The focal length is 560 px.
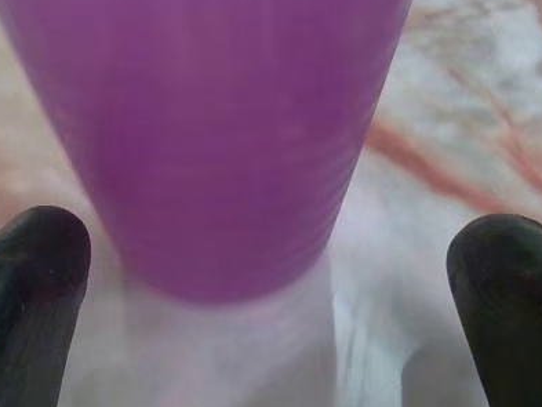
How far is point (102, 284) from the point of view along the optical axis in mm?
125

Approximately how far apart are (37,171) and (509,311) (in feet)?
0.415

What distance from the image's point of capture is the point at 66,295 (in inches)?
3.31

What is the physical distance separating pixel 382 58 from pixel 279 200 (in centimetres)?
2.9

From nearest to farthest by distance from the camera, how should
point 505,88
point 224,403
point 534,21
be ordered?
1. point 224,403
2. point 505,88
3. point 534,21

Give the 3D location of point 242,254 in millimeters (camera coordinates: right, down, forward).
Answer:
(-6, 10, 107)

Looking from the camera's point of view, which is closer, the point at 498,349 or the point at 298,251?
the point at 498,349

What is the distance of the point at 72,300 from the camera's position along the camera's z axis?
0.087 m

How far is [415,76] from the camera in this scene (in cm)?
18.9

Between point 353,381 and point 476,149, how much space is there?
8.4 cm

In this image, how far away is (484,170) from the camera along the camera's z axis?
156mm

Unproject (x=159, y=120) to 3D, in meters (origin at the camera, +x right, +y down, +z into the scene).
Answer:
(-0.015, -0.011, 0.075)

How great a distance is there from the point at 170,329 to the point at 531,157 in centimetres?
11.1

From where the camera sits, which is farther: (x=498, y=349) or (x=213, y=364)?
(x=213, y=364)

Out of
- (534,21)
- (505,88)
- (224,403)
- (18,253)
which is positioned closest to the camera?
(18,253)

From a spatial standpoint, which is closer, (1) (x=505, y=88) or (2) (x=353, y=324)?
(2) (x=353, y=324)

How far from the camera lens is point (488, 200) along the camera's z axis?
0.483ft

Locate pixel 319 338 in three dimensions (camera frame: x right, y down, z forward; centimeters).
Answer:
(1.0, 2.8, 11.7)

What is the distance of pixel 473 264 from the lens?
94mm

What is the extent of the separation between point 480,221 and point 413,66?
10.8cm

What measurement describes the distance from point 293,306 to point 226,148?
57 millimetres

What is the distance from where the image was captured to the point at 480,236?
9.4cm

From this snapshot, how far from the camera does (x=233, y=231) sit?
0.100m
